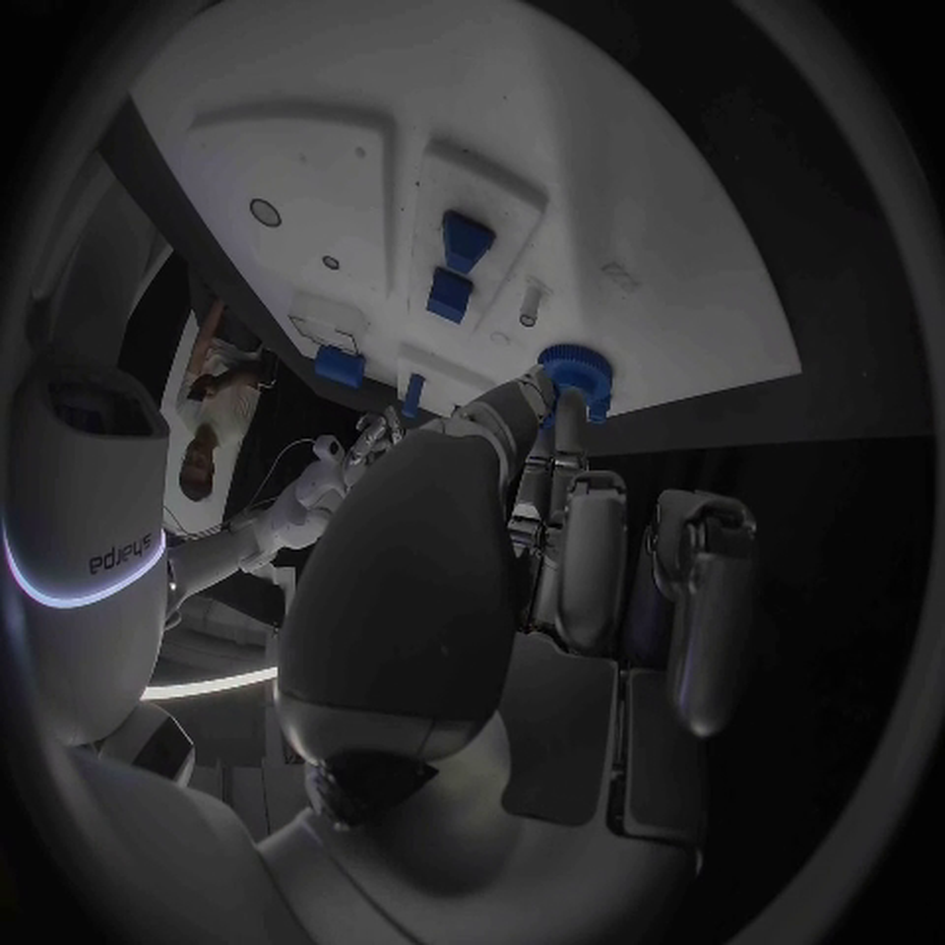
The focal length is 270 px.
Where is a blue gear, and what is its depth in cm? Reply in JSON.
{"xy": [569, 365], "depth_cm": 15.8}
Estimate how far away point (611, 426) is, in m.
0.243
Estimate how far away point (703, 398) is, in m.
0.136
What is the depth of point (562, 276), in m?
0.111
